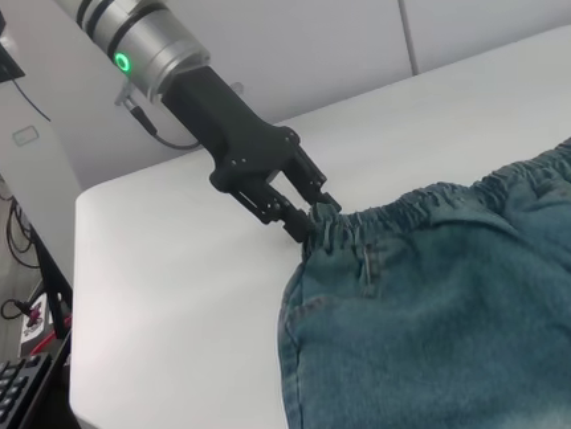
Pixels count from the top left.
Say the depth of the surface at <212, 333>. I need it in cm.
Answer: 56.6
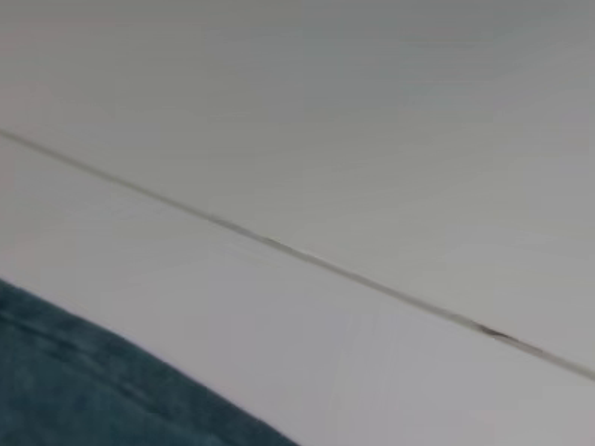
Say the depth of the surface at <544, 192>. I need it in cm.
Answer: 44.9
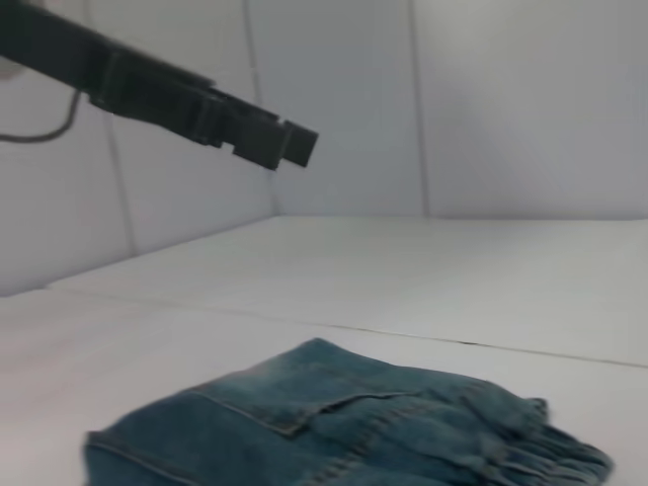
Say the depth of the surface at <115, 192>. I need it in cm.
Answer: 102.0
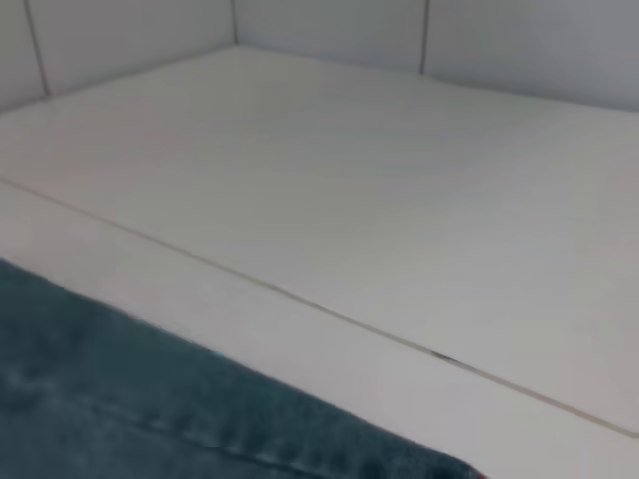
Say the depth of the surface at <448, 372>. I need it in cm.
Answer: 37.1
